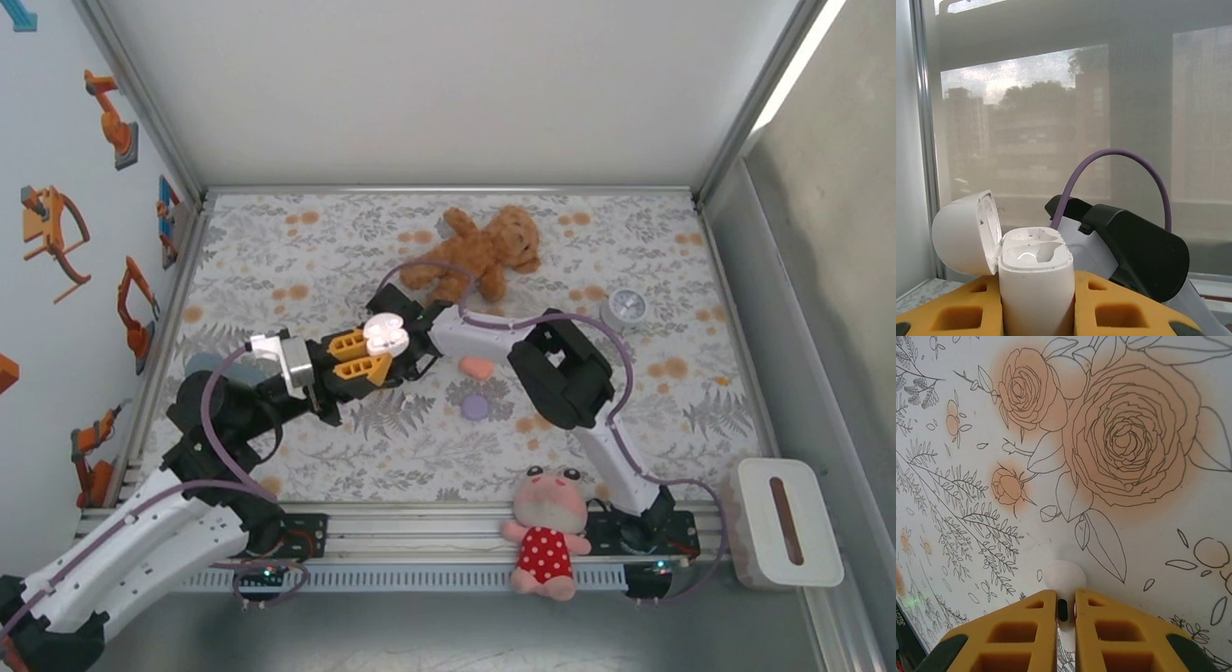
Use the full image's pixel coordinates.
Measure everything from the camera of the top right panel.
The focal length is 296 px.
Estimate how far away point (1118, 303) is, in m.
0.069
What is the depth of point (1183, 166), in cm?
75.7
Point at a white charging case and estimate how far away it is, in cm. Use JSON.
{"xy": [1035, 318], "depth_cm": 7.0}
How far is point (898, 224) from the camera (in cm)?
89.2
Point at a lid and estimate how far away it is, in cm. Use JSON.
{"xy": [967, 235], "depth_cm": 7.5}
